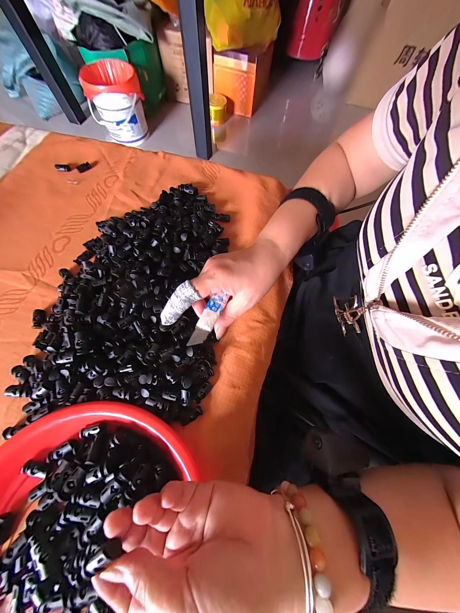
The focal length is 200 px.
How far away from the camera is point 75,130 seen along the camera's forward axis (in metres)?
1.189

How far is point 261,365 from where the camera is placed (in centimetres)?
27.6

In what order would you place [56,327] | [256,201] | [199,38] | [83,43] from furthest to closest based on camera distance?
[199,38] > [83,43] > [256,201] > [56,327]

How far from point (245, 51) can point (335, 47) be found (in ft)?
2.894

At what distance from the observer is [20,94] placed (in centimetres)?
122.9

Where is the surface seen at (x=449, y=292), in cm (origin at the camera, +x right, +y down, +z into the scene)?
(14.8, -1.0, 13.1)

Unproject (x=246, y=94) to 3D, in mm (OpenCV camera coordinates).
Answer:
(108, -1353, 1242)

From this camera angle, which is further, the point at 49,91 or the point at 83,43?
the point at 49,91

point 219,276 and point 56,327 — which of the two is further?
point 56,327

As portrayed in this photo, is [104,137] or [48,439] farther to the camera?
[104,137]

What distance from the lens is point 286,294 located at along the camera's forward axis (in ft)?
1.071

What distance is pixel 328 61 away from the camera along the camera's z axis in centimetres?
149.1

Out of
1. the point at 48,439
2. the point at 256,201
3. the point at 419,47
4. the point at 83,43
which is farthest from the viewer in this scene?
the point at 419,47

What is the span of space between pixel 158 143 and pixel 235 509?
172.7cm

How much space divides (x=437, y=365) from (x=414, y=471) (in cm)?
15.3

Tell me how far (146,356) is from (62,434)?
127mm

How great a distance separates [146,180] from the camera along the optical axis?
385 millimetres

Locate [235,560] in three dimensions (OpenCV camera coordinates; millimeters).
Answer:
(4, 160, 123)

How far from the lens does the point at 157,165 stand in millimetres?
400

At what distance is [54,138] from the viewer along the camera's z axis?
16.23 inches

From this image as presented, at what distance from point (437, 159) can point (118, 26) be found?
1.653 meters

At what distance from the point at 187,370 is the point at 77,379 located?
0.130 m

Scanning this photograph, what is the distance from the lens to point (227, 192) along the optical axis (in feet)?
1.238
